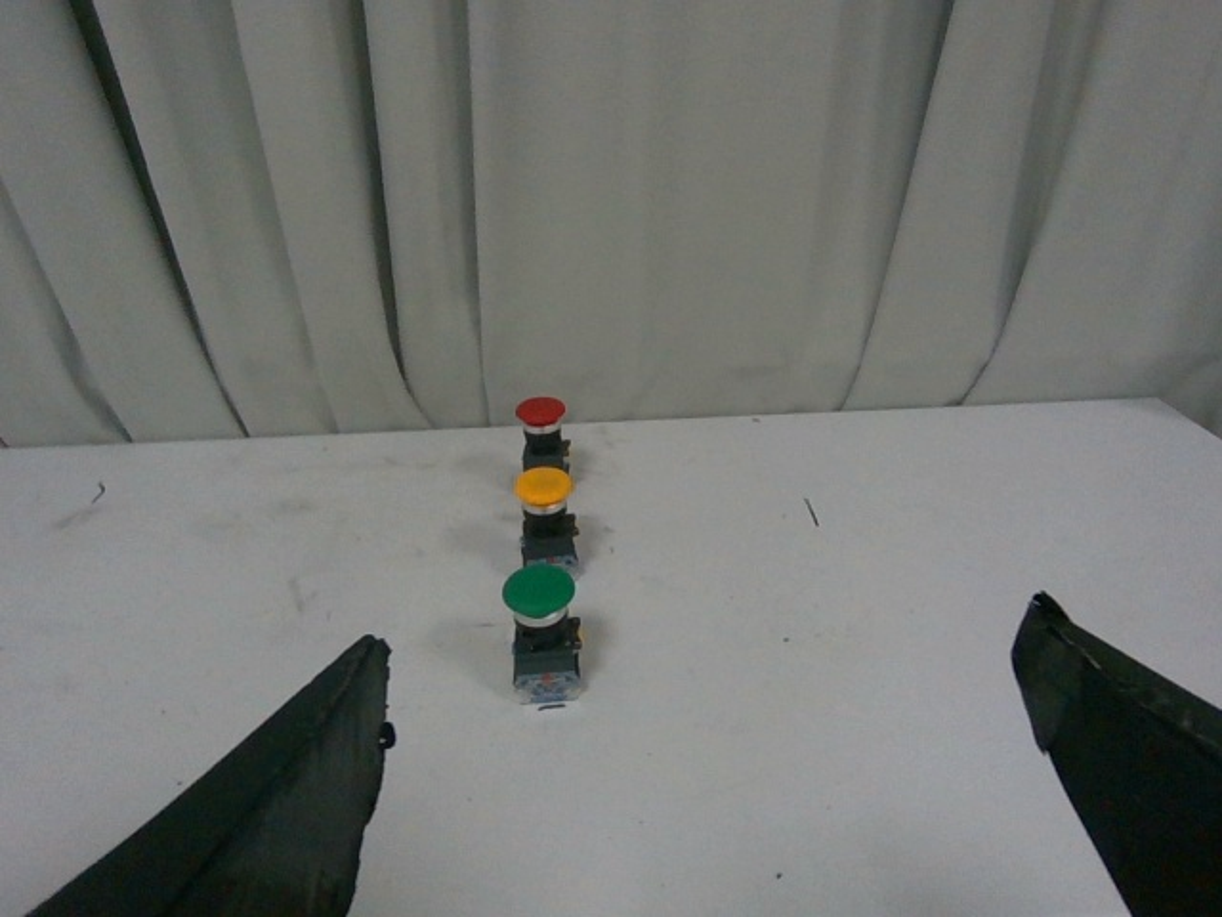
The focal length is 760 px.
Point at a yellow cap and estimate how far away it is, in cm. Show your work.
Location: (541, 488)
Opposite edges: (516, 488), (571, 488)
Span in pixels = 571 − 516 = 55 px
Real span ≈ 3.5 cm
Distance from the camera = focal length × real span ÷ span in pixels = 760 × 3.5 ÷ 55 = 48.4 cm
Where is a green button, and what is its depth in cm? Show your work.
Location: (537, 591)
Opposite edges: (503, 591), (573, 591)
Span in pixels = 573 − 503 = 70 px
Real span ≈ 3.7 cm
Distance from the camera = focal length × real span ÷ span in pixels = 760 × 3.7 ÷ 70 = 40.2 cm
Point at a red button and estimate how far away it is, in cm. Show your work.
Location: (537, 411)
Opposite edges: (516, 412), (564, 412)
Span in pixels = 564 − 516 = 48 px
Real span ≈ 3.6 cm
Distance from the camera = focal length × real span ÷ span in pixels = 760 × 3.6 ÷ 48 = 57.0 cm
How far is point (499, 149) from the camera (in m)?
0.56
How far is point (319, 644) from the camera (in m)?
0.48
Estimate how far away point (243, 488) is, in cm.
63.9
